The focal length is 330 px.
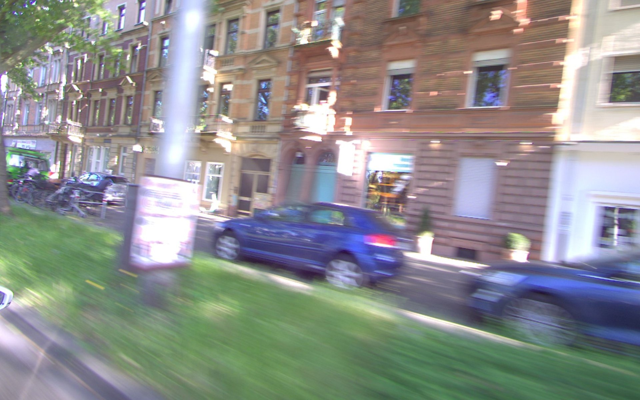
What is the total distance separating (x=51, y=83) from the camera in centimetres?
3048

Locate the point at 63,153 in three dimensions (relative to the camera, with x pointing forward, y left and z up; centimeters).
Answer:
(2906, 2278, 475)

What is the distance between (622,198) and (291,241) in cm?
1045

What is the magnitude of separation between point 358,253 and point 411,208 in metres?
8.37

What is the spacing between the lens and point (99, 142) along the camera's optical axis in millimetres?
25777

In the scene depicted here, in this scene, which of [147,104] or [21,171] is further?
[147,104]

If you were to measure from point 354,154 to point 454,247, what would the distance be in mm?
5468

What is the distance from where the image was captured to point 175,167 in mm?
3469

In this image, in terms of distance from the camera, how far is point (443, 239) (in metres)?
12.2

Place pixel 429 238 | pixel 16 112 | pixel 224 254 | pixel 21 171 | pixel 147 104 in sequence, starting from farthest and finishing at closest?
1. pixel 16 112
2. pixel 147 104
3. pixel 21 171
4. pixel 429 238
5. pixel 224 254

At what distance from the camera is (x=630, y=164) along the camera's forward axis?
9699 millimetres

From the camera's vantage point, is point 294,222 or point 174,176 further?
point 294,222

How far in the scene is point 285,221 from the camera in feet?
19.6

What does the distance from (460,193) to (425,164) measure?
1.67m

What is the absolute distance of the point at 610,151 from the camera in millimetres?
9820

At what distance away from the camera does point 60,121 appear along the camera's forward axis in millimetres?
29198

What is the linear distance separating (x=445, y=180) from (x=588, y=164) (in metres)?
4.21

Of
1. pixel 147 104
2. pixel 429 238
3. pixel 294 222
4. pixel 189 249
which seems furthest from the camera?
pixel 147 104

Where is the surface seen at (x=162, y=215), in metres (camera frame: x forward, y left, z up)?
(3.35, 1.62, -0.06)

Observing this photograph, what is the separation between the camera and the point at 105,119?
2560cm

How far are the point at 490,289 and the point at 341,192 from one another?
10563mm

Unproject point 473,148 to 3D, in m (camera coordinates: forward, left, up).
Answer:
(11.86, -5.48, 2.09)

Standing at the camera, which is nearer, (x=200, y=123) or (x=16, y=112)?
(x=200, y=123)
